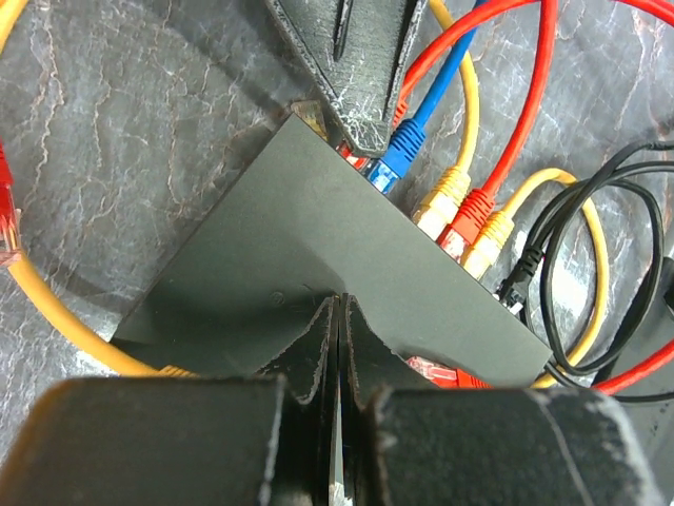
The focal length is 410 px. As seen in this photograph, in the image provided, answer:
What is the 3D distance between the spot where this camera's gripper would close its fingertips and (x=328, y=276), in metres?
0.011

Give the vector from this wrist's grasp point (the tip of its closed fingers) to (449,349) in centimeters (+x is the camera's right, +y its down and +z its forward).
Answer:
(4.6, 2.1, 2.3)

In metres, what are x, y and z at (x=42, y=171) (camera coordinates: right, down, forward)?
(-0.103, -0.029, 0.140)

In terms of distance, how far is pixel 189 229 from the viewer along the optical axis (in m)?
0.160

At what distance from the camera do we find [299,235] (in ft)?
0.478

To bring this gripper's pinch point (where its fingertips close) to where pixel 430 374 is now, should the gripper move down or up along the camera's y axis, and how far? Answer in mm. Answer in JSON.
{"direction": "down", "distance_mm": 30}

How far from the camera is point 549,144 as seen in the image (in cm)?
23.2

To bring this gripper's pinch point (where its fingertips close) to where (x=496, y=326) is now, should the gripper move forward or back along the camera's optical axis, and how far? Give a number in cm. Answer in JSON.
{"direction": "forward", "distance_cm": 2.8}

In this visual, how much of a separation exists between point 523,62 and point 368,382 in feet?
0.698

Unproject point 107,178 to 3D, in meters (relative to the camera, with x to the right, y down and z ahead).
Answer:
(-0.085, -0.028, 0.148)

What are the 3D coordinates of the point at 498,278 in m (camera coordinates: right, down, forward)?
(0.084, 0.013, 0.222)

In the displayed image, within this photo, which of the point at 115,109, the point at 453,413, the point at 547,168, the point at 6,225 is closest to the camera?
the point at 453,413

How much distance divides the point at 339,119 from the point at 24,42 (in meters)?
0.108

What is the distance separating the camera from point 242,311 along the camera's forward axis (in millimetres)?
145

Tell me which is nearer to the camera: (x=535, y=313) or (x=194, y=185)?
(x=194, y=185)

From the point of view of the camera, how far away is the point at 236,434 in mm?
31

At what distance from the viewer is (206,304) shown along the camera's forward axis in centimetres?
14.1

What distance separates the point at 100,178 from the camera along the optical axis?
0.147 metres

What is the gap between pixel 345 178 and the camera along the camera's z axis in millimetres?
146

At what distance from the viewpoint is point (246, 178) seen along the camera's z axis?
0.138 meters

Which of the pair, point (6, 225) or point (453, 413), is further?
point (6, 225)

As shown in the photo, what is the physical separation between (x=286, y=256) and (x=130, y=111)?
0.079m

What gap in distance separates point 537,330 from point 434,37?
0.168 meters

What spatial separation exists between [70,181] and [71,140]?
0.047 feet

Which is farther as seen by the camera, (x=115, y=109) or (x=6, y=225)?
(x=115, y=109)

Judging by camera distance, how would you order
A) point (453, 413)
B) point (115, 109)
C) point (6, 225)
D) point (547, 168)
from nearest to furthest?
point (453, 413) < point (6, 225) < point (115, 109) < point (547, 168)

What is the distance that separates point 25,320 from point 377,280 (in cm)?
12.4
